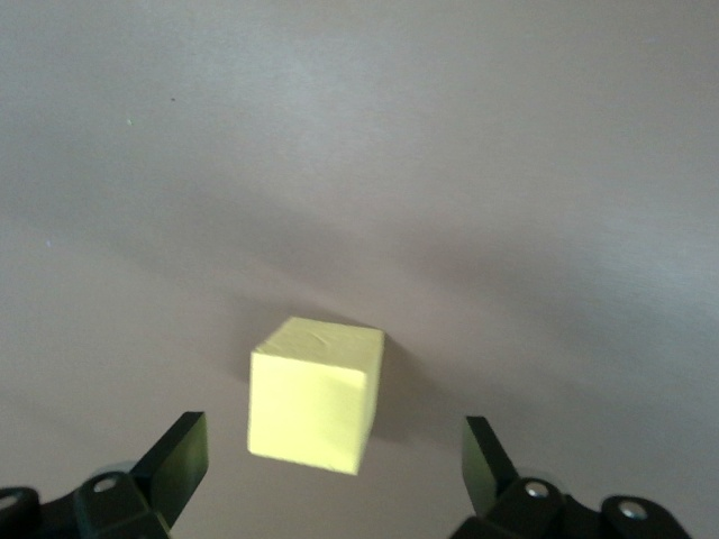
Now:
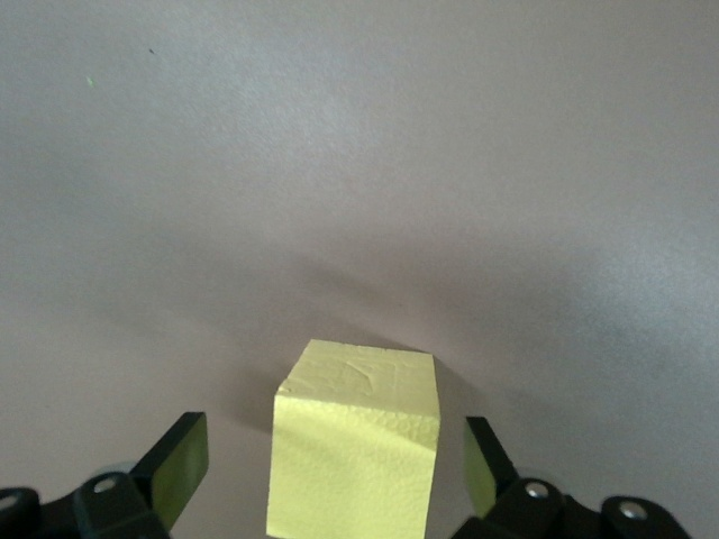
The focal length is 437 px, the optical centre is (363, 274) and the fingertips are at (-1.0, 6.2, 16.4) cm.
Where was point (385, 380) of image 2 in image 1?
[337, 346]
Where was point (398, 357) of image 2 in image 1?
[354, 332]
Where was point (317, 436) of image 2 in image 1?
[281, 382]
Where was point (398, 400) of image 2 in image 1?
[341, 360]
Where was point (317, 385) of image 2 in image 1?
[284, 348]
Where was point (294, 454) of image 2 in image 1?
[266, 395]
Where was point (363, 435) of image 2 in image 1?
[313, 383]
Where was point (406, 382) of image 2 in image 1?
[352, 348]
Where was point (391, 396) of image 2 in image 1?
[337, 357]
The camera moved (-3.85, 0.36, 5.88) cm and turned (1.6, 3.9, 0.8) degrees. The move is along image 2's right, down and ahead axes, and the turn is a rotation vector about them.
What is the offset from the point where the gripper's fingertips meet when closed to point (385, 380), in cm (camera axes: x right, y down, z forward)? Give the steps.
Match in image 1: (337, 346)
Lens distortion: small
With the camera's turn undone = (337, 346) rotated by (-1.6, -3.9, -0.8) degrees = (308, 360)
Parallax in x = 308 - 385 = -77 px
Pixels from centre = 308 - 363 = -55 px
Depth = (focal length × move right - pixels from centre × move ahead) / parallax = (437 × (-3.85) - (-55) × 5.88) / (-77) = (-1682.45 - (-323.4)) / (-77) = -1359.05 / (-77) = 17.6 cm
Right of the camera = (x - centre x) × depth / focal length = (385 - 363) × 17.6 / 437 = 0.9 cm
Down from the camera = (y - centre y) × depth / focal length = (380 - 274) × 17.6 / 437 = 4.3 cm
Offset = (right, down, depth) - fingertips = (0.9, 4.3, 17.6) - (-1.0, 6.2, 16.4) = (1.9, -1.9, 1.2) cm
If I closed now, would that point be between the fingertips? maybe
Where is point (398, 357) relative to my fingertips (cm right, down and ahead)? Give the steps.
Match in image 1: (354, 332)
Lens distortion: small
With the camera's turn undone = (354, 332) rotated by (-1.6, -3.9, -0.8) degrees = (325, 345)
Parallax in x = 325 - 398 = -73 px
Pixels from centre = 325 - 363 = -38 px
Depth = (focal length × move right - pixels from centre × move ahead) / parallax = (437 × (-3.85) - (-38) × 5.88) / (-73) = (-1682.45 - (-223.44)) / (-73) = -1459.01 / (-73) = 20.0 cm
Right of the camera = (x - centre x) × depth / focal length = (398 - 363) × 20.0 / 437 = 1.6 cm
Down from the camera = (y - centre y) × depth / focal length = (357 - 274) × 20.0 / 437 = 3.8 cm
Offset = (right, down, depth) - fingertips = (1.6, 3.8, 20.0) - (-1.0, 6.2, 16.4) = (2.6, -2.4, 3.6) cm
If I closed now, would that point be between the fingertips? no
